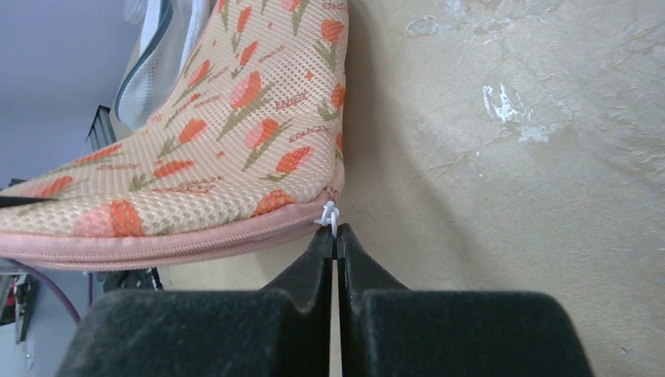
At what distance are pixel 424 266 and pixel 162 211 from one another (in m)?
0.138

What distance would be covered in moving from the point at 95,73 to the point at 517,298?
0.789 metres

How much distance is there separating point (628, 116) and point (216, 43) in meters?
0.285

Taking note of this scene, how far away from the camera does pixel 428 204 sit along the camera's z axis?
19.8 cm

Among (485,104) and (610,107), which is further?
(485,104)

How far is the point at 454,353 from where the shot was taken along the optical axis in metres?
0.031

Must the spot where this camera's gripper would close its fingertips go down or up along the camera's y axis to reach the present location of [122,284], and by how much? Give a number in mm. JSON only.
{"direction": "down", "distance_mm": 108}

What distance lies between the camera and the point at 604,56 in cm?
15.2

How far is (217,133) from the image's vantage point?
0.211 metres

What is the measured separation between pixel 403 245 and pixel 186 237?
0.404 feet

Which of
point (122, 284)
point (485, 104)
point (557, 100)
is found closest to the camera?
point (557, 100)

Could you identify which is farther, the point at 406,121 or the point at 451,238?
the point at 406,121

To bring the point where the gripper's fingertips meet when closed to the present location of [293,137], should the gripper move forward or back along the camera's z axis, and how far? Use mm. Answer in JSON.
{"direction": "forward", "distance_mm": 30}

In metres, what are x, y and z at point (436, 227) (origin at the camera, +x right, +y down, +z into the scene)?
(0.056, 0.019, 0.193)

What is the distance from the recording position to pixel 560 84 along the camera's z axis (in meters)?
0.162

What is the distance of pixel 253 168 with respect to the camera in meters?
0.171

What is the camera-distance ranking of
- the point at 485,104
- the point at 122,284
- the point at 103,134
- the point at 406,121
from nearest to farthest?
the point at 485,104
the point at 406,121
the point at 122,284
the point at 103,134

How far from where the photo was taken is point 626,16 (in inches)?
5.88

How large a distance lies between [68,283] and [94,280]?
13.2 cm

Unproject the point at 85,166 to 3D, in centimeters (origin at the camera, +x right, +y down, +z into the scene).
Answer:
(-14.4, -1.5, 19.1)

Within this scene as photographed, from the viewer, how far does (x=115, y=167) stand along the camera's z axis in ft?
0.621

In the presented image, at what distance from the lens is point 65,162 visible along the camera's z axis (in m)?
0.693

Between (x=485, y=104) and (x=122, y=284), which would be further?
(x=122, y=284)

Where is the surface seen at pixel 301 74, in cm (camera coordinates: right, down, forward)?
(-2.3, -7.5, 21.3)

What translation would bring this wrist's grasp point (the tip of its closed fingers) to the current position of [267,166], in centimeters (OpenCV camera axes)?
(-3.4, -2.9, 1.8)

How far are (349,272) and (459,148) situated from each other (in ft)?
0.421

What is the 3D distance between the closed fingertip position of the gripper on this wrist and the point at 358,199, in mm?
83
